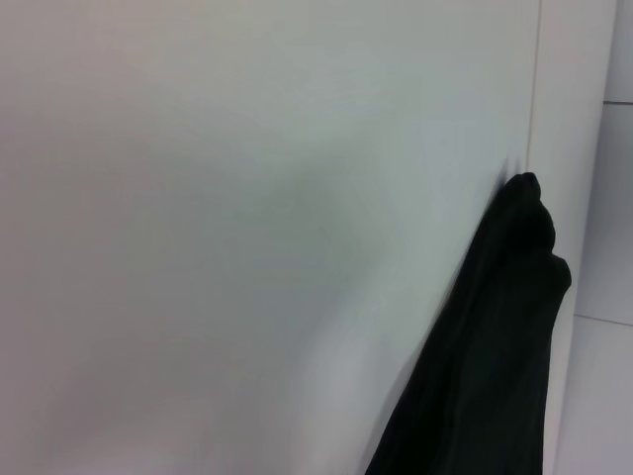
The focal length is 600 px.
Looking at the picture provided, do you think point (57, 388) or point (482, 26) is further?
point (482, 26)

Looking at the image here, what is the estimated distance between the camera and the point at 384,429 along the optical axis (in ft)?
0.673

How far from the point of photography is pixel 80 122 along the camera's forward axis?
0.077 metres

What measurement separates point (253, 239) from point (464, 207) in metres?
0.168

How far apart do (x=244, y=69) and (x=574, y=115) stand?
546 mm

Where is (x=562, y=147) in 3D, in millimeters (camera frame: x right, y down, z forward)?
(222, -82, 534)

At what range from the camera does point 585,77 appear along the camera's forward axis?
1.974 ft

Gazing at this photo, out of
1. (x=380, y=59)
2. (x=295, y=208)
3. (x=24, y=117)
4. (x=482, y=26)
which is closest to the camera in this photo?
(x=24, y=117)

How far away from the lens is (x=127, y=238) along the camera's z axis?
85 mm

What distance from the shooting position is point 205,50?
0.308 ft

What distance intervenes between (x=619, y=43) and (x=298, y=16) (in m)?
0.877

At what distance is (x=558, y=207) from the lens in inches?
22.73

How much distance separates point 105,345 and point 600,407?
1197 millimetres

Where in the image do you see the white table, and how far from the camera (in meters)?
(199, 248), 0.100 meters

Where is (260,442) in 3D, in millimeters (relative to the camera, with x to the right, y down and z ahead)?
(-10, 43, 128)

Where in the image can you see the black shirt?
[485, 346]

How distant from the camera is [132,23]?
8.1 cm

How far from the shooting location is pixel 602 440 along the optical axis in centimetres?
112.9

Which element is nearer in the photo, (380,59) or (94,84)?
(94,84)
